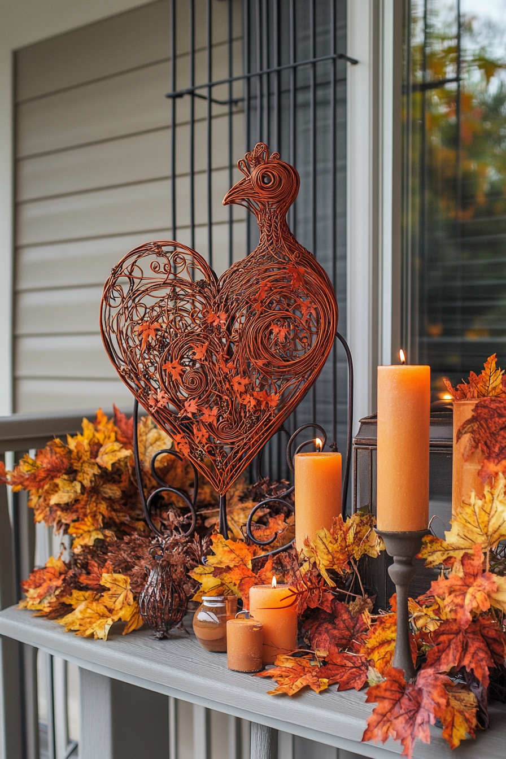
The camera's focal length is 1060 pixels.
How far does the decorative maple leaf cutout at x=343, y=545 lie from the point of view of this shot?
Answer:
I'd say 141 centimeters.
Can you estimate how far the copper wire heart sculpture at x=222, y=331 is from the glass candle jar at x=212, y=623?
Answer:
The distance is about 42 centimeters.
Could you check if the dark metal candlestick holder is closer to the camera than 300 centimeters?
Answer:
yes
the spot at x=474, y=250 vs the black lantern, which is further away
Answer:
I think the spot at x=474, y=250.
Does the spot at x=427, y=214 or the glass candle jar at x=212, y=623 sit farther from the camera?
Answer:
The spot at x=427, y=214 is more distant.
